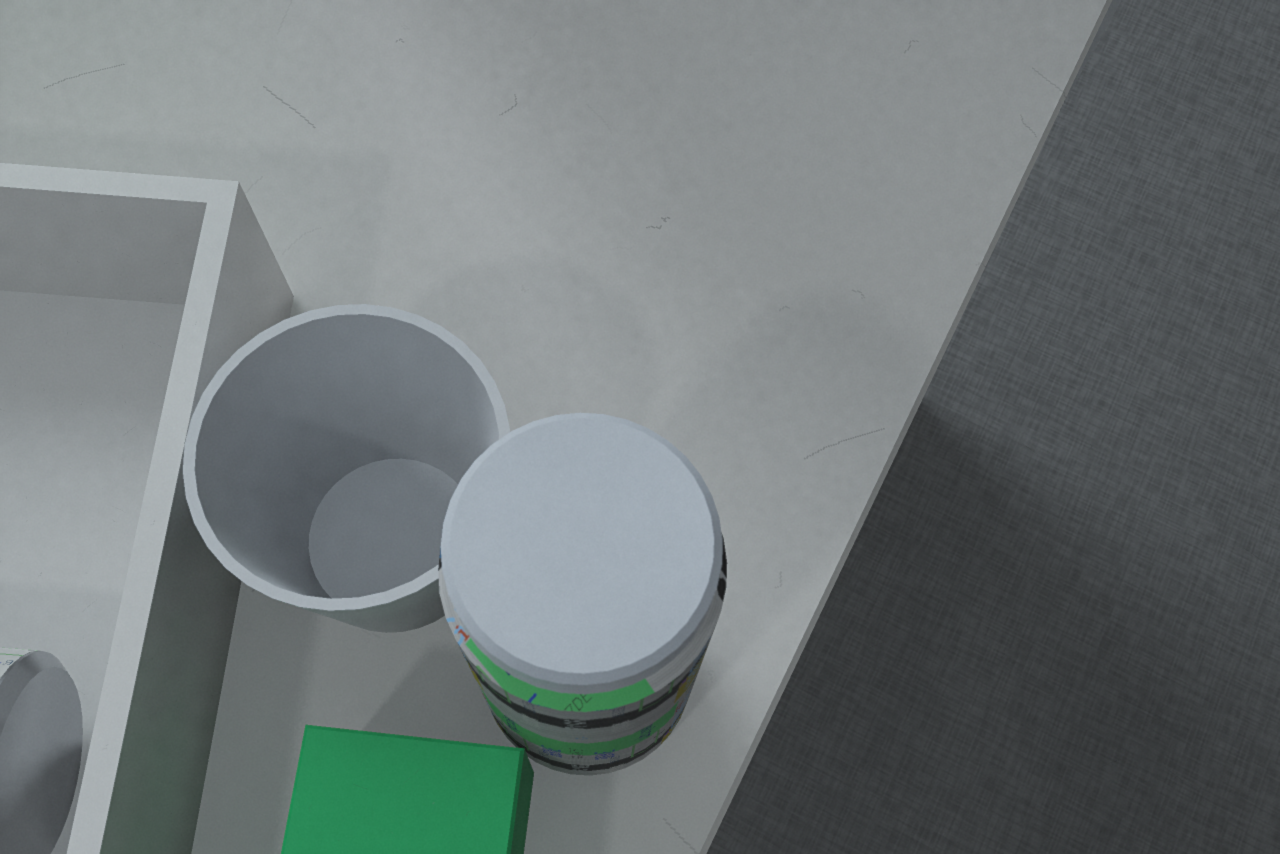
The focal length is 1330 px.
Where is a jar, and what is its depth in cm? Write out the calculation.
Position in the image: (583, 587)
Opposite edges: (462, 650), (720, 526)
Apparent span = sqrt((720 - 462)^2 + (650 - 526)^2) = 286 px
Physical span ≈ 6.2 cm
Depth = focal length * physical span / apparent span = 1330 * 6.2 / 286 = 28.8 cm
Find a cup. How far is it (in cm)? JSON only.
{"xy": [340, 460], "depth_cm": 42.5}
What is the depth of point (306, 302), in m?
0.459
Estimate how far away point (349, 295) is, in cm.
46.1
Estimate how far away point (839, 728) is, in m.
1.103
